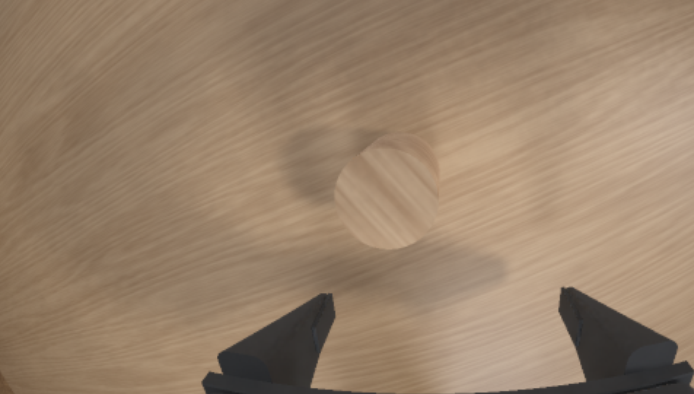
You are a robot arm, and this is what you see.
(1) The cylinder @ (x=390, y=191) and the spot at pixel (x=0, y=149): which is further from the camera?
Solution: The spot at pixel (x=0, y=149).
(2) In this image, which is closer: the spot at pixel (x=110, y=248) or the spot at pixel (x=643, y=83)?
Solution: The spot at pixel (x=643, y=83).
(3) Camera distance of the spot at pixel (x=452, y=19), in millimeters? Roughly is fine.
Solution: 145 mm.
(4) Tell me the distance between the camera and the spot at pixel (x=347, y=13). In millimeters, please. Roughly is fine.
Solution: 154 mm.
(5) closer one? the spot at pixel (x=80, y=331) / the spot at pixel (x=693, y=356)
Solution: The spot at pixel (x=693, y=356).
(6) Length of the straight line joining the cylinder @ (x=390, y=191) and the spot at pixel (x=110, y=248), in millimeters? Roughly is fine.
Solution: 190 mm.
(7) Give the 3D distance separating the spot at pixel (x=452, y=19) and the spot at pixel (x=80, y=331). In millimeters, please. Roughly is fine.
Solution: 323 mm.
(8) What's the 3D distance the spot at pixel (x=693, y=356) to the spot at pixel (x=347, y=13), in millimeters? Roughly is fine.
Solution: 258 mm.
